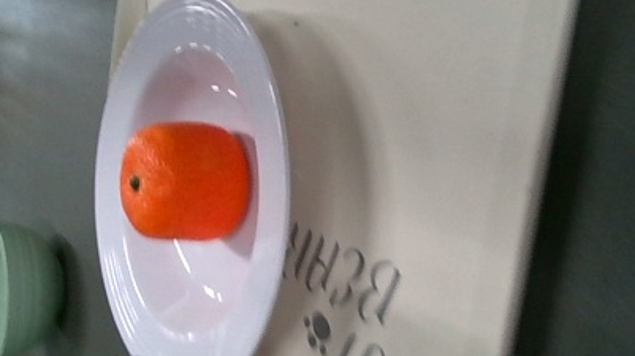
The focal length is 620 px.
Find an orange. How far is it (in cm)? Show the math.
Position in the image: (187, 181)
Edges: (186, 122), (186, 239)
Span in the image = 239 - 122 = 117 px
Real span: about 6.1 cm
Depth = focal length * real span / span in the image = 620 * 6.1 / 117 = 32.3 cm
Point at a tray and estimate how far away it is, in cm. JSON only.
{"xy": [444, 65], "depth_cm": 24.4}
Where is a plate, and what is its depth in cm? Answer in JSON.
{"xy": [198, 310], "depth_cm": 34.5}
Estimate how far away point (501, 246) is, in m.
0.22
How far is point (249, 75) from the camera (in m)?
0.29
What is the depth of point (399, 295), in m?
0.25
